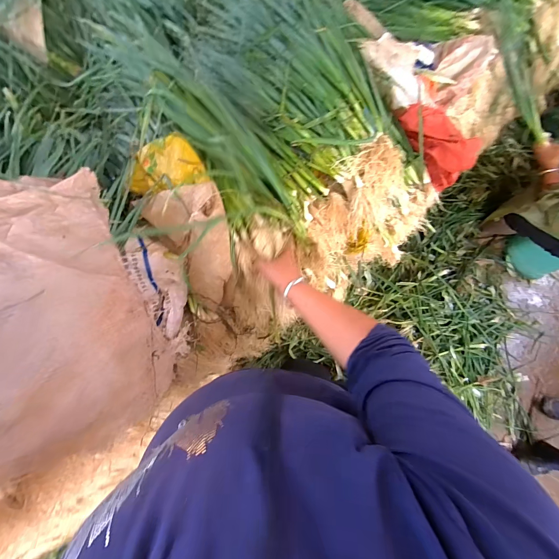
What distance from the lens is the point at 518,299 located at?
5.203ft

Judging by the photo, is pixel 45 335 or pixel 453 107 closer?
pixel 45 335

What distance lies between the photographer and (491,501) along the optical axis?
0.17 metres

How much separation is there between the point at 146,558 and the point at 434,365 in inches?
53.06

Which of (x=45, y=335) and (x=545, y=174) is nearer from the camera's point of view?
(x=45, y=335)

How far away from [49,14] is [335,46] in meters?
0.99

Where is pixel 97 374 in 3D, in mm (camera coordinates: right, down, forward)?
(-316, 165, 517)

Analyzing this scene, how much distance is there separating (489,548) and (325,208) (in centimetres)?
63.5

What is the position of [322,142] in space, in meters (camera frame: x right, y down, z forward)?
(0.100, -0.320, 0.697)

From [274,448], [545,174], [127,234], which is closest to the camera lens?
[274,448]

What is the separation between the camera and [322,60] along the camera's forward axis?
0.74 meters

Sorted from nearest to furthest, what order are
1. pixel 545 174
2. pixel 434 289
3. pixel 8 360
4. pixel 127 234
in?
pixel 8 360 < pixel 127 234 < pixel 545 174 < pixel 434 289

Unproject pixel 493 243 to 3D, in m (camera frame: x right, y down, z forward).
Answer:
(1.186, -0.198, 1.650)

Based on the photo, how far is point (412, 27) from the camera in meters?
1.09

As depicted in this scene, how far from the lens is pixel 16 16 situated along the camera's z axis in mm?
956

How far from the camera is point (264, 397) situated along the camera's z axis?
279 mm

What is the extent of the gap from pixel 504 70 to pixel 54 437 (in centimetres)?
172.7

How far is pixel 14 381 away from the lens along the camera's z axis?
0.46 meters

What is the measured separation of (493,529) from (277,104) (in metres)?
0.79

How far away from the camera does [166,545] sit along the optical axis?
0.20 meters

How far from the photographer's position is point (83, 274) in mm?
550

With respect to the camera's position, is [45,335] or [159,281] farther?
[159,281]

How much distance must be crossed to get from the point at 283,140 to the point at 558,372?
1793 millimetres
